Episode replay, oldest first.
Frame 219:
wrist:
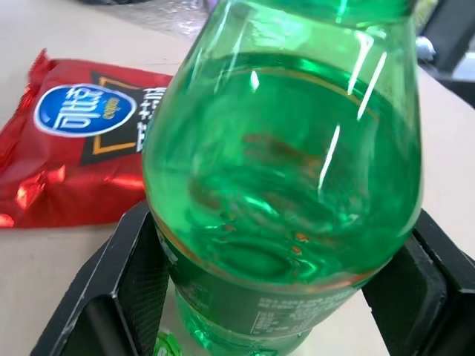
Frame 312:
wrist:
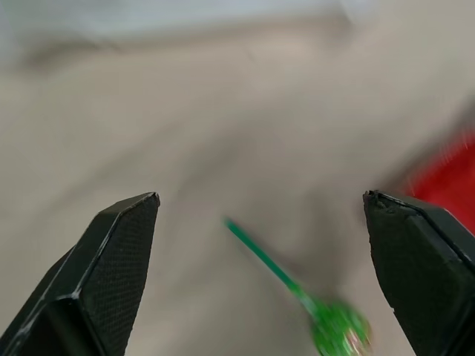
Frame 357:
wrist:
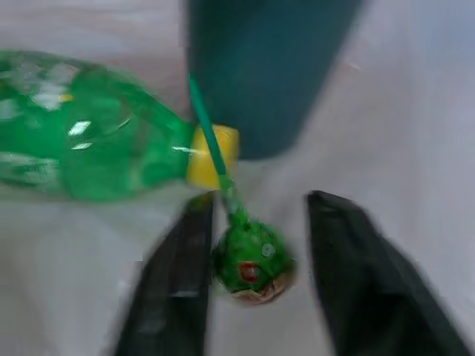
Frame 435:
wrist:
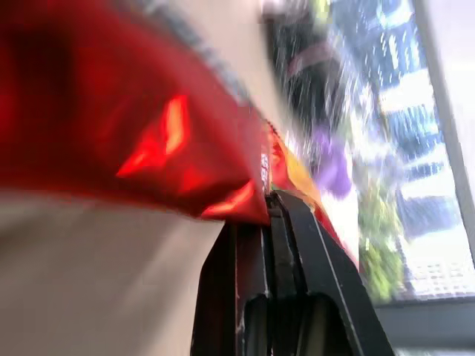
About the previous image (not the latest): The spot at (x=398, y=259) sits 7cm from the camera.
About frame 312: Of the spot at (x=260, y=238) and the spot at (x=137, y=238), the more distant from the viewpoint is the spot at (x=260, y=238).
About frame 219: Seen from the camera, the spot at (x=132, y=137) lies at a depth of 15cm.
